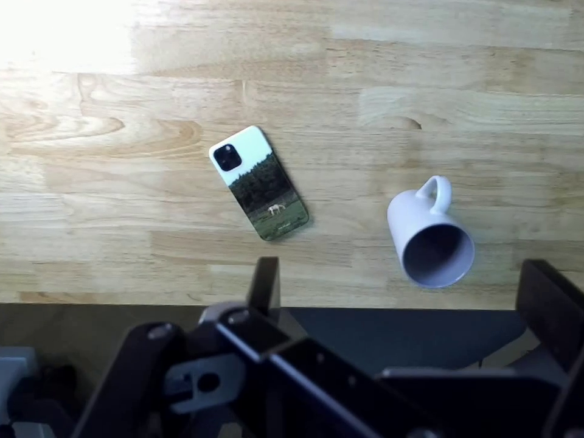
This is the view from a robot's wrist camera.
the spot at pixel 233,319 z-depth (cm): 11.3
depth at the spot at pixel 175,58 (cm): 53.5
the spot at pixel 221,367 or the spot at pixel 531,281 farther away: spot at pixel 531,281
